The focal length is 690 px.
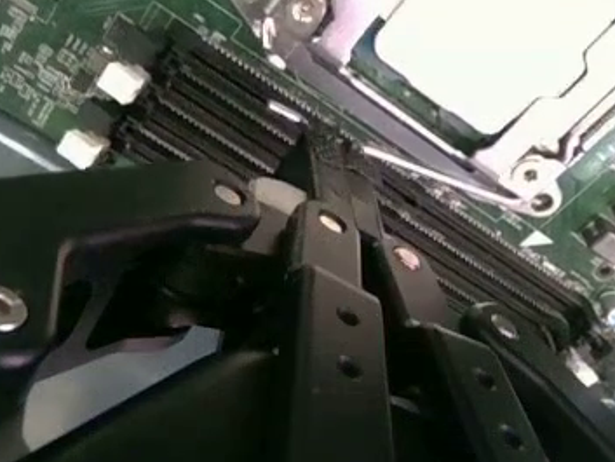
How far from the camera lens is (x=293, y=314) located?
0.295ft

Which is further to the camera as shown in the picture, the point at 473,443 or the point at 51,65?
the point at 51,65

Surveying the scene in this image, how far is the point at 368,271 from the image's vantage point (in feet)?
0.403

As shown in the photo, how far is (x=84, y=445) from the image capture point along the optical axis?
0.064m

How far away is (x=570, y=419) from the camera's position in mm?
103

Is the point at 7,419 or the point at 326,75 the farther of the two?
the point at 326,75

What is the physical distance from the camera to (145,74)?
0.151 meters

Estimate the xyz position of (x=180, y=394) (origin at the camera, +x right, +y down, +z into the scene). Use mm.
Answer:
(-14, 18, 76)

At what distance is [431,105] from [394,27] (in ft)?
0.076

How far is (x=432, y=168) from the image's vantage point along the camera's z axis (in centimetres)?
17.7

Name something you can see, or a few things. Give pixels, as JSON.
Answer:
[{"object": "thin wire lever", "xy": [419, 166]}]

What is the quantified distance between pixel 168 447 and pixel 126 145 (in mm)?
109

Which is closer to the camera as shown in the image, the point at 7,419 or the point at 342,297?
the point at 7,419

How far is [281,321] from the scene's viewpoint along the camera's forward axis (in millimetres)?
93

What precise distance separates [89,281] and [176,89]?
0.269ft

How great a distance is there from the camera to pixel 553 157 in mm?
172

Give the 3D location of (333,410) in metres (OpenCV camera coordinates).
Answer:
(0.003, 0.019, 0.075)
